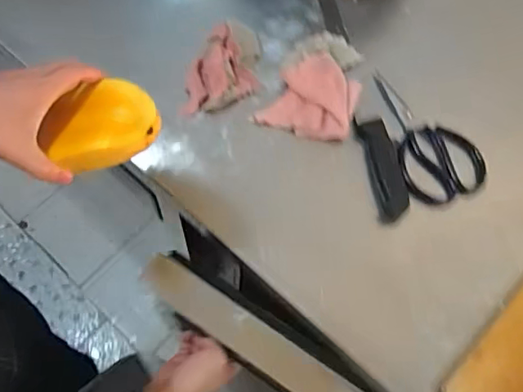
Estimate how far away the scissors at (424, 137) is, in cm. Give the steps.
Edge pixels: (377, 73), (415, 200)
True span across the view ≈ 16.7 cm
Span in pixels = sqrt((415 - 377)^2 + (200 - 73)^2) = 133 px
Focal length ≈ 520 px
Depth = focal length * true span / span in pixels = 520 * 16.7 / 133 = 65.3 cm
